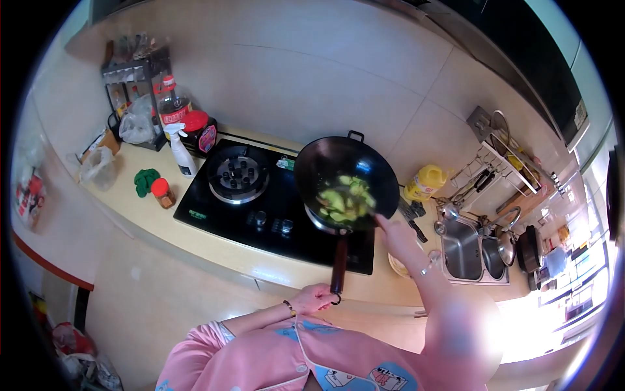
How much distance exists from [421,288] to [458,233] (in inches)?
40.39

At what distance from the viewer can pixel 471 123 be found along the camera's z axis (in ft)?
1.775

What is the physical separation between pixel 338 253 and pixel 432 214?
26.37 inches

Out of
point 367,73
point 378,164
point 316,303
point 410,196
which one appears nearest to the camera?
point 316,303

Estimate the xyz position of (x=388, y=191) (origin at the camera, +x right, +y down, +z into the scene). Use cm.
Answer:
(24.5, -1.9, 66.2)

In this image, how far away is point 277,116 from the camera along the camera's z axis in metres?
0.811

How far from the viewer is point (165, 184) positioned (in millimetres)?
559

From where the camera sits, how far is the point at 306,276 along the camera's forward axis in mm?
630

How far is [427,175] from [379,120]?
1.053ft

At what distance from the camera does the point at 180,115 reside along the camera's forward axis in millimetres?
633

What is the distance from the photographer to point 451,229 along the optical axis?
1133mm

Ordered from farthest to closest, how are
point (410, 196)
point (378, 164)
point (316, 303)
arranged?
point (410, 196) > point (378, 164) > point (316, 303)

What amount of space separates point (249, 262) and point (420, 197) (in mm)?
777

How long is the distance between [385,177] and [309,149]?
0.285 m

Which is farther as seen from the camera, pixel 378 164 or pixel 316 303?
pixel 378 164

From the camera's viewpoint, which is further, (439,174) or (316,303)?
(439,174)

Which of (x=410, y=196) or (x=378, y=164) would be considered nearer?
(x=378, y=164)

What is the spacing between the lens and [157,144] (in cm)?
70.3

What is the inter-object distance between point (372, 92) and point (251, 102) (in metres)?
0.503

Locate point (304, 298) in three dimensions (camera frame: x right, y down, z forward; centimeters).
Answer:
(-2.5, 21.6, 38.6)

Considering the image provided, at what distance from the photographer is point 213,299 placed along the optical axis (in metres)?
0.968

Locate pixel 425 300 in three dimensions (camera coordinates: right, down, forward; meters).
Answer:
(0.233, 0.220, 0.341)

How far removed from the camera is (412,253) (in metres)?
0.377
